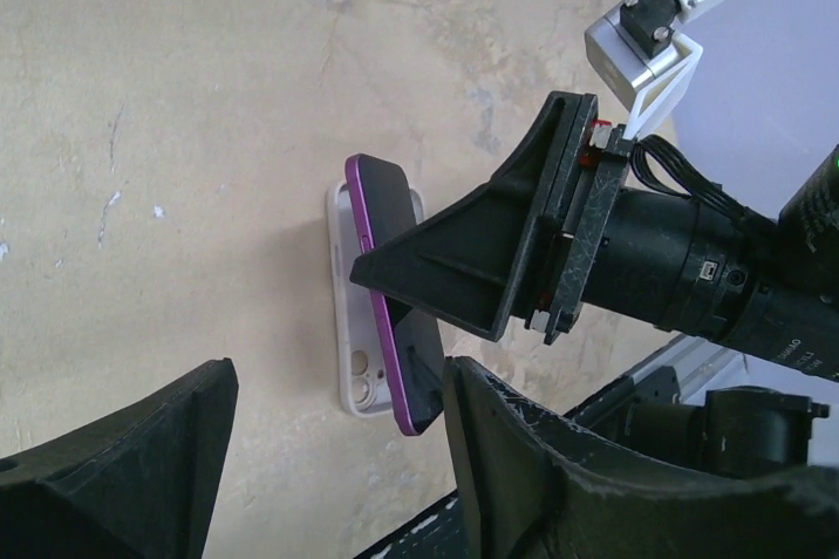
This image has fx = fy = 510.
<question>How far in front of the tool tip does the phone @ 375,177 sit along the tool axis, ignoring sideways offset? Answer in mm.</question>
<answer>Still 132 millimetres.</answer>
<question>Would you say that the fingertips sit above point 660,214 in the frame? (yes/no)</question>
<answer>No.</answer>
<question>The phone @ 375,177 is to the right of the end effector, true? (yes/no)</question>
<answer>Yes</answer>
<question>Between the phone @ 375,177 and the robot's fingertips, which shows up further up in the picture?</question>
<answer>The phone @ 375,177 is further up in the picture.</answer>
